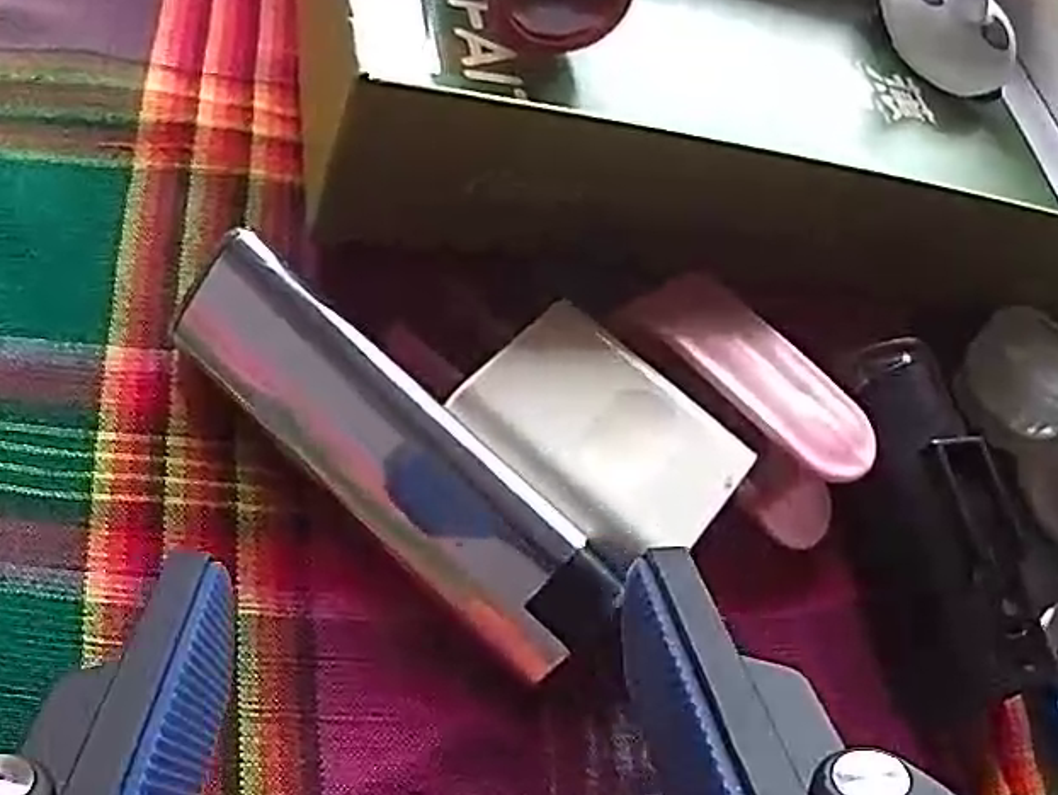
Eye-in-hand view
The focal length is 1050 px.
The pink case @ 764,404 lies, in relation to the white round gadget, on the left side of it in the image.
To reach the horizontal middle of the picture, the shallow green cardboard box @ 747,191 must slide left.
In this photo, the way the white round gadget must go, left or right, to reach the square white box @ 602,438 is left.
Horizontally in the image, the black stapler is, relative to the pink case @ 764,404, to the right.
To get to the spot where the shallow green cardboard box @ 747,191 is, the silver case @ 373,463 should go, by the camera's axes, 0.06 m to the right, 0.04 m up and 0.03 m forward.
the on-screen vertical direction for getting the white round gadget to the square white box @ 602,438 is down
